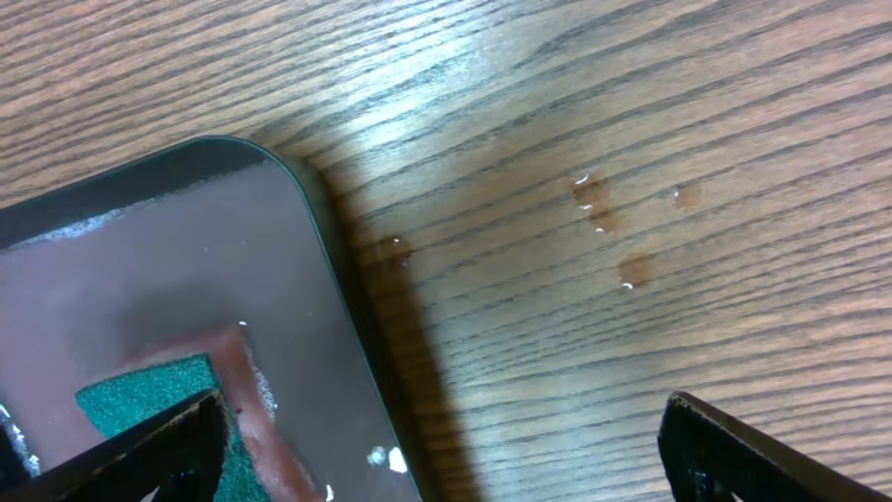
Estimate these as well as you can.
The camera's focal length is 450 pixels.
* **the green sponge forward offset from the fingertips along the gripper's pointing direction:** 7 cm
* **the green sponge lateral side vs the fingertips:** left
